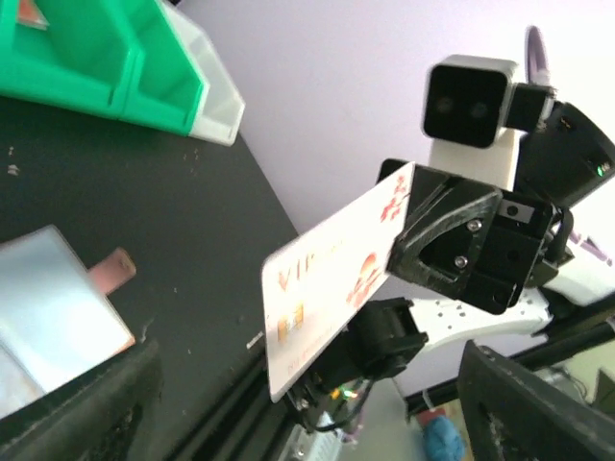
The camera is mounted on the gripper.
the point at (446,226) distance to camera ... 17.4 centimetres
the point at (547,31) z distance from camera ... 63.0 centimetres
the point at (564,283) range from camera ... 41.5 centimetres
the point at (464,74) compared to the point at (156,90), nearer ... the point at (464,74)
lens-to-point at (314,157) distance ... 78.6 centimetres
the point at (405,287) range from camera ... 77.0 centimetres
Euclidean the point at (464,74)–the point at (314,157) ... 59.9 centimetres
